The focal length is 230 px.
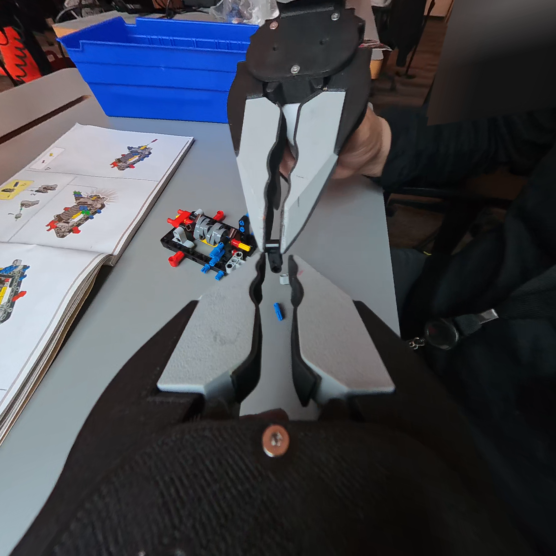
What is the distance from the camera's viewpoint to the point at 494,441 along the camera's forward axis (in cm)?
17.9

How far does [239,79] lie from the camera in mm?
159

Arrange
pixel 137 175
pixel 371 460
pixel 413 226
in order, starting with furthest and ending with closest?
1. pixel 413 226
2. pixel 137 175
3. pixel 371 460

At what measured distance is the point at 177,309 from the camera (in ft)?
0.68

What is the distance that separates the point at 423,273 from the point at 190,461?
0.40 m

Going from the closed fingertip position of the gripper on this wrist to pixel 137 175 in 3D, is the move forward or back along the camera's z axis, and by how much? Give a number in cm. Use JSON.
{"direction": "forward", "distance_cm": 16.3}

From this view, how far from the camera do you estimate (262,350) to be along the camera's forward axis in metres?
0.19

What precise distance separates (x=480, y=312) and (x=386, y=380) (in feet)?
0.68

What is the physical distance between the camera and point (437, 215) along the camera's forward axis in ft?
4.40

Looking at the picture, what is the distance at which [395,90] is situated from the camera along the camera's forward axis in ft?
8.23

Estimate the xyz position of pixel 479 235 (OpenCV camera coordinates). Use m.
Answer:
(0.225, -0.047, 0.260)

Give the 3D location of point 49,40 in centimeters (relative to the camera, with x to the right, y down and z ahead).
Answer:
(-307.4, -319.5, 314.0)

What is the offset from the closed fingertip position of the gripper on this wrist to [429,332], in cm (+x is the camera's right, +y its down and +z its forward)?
(15.1, 6.9, 8.0)

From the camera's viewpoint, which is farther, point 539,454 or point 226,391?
point 539,454

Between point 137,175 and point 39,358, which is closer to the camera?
point 39,358

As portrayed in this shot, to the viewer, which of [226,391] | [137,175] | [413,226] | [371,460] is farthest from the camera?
[413,226]

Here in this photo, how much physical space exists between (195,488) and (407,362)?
63 mm

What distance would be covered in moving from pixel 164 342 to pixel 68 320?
0.17m

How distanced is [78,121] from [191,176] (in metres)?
0.28

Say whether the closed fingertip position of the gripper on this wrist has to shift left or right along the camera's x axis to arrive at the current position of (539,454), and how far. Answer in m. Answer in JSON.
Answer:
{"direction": "right", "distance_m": 0.172}

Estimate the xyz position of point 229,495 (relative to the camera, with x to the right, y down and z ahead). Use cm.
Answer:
(-0.9, 4.0, 4.3)

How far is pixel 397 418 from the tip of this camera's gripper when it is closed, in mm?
111

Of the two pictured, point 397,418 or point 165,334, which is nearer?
point 397,418

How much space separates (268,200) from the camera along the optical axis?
14.1 cm

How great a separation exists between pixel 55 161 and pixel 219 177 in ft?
0.76

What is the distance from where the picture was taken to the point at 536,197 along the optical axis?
19.6 cm

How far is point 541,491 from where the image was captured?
0.16m
